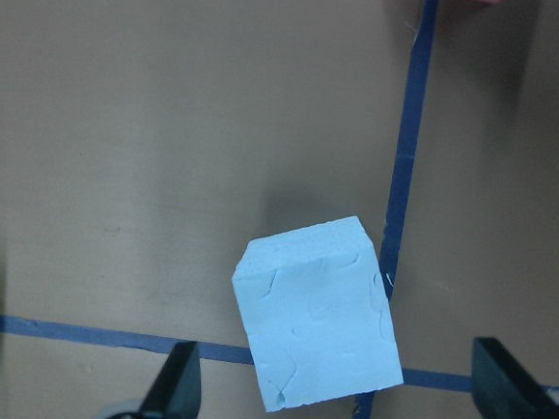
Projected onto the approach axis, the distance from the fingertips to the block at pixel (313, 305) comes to 1 inch.
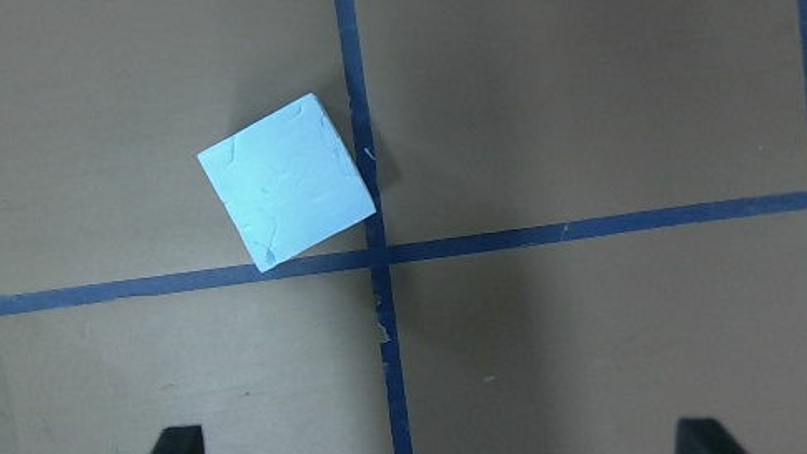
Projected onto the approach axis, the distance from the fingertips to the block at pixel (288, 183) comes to 7 inches.
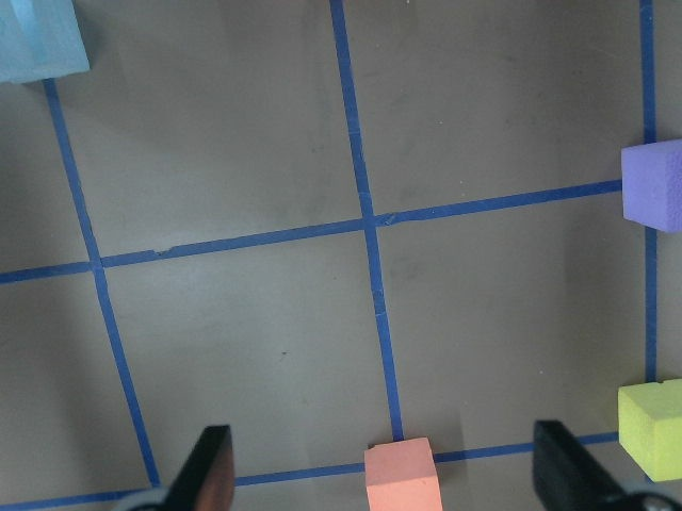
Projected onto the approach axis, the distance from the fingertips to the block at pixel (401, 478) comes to 10 inches.
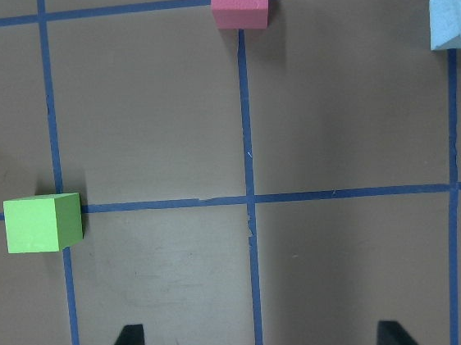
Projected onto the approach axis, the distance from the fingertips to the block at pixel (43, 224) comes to 10 inches.
